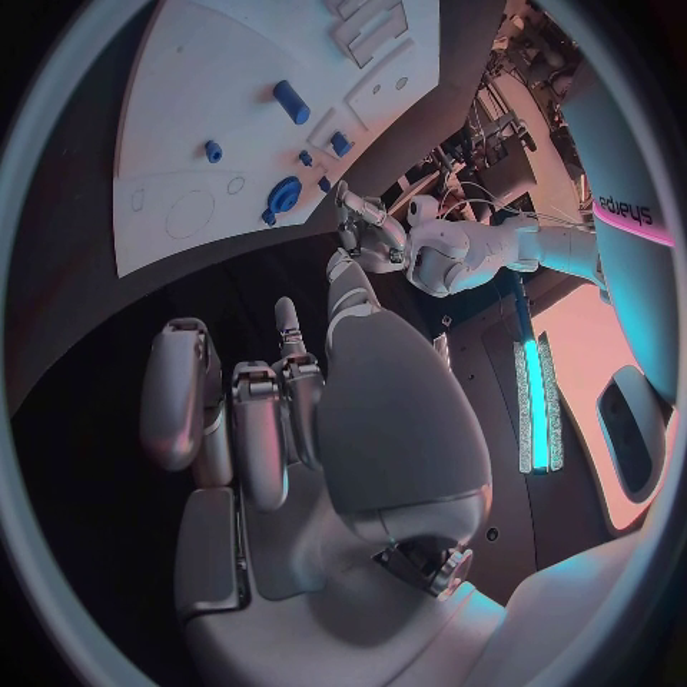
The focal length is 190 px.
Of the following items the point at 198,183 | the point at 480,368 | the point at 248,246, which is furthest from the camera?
the point at 480,368

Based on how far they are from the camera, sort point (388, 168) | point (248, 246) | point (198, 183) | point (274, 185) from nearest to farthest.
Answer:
point (198, 183) < point (274, 185) < point (248, 246) < point (388, 168)

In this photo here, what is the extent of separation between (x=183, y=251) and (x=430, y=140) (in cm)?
67.3

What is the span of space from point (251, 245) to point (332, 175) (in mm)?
207

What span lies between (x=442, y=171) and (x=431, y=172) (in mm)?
149

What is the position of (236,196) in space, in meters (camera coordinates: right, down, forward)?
(-0.137, -0.159, 0.210)

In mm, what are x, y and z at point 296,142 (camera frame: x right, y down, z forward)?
(-56, -216, 200)

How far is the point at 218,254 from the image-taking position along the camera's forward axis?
0.296 meters

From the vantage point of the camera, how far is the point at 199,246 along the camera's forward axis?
239 mm

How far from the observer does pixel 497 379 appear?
54.94 inches

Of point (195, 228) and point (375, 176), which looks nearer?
point (195, 228)

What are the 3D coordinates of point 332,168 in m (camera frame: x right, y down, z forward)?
(-0.011, -0.270, 0.311)

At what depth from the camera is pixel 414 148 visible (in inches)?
16.80

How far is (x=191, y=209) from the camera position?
0.164m

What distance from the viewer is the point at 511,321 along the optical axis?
1659mm

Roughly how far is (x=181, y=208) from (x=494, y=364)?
7.235ft

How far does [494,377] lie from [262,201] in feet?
6.585

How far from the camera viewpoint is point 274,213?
0.969 ft

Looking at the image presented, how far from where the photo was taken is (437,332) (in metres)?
2.592

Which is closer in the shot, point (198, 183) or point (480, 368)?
point (198, 183)

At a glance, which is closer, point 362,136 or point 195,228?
point 195,228

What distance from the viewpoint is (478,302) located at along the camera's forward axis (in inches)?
87.20

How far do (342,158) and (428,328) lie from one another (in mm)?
2696
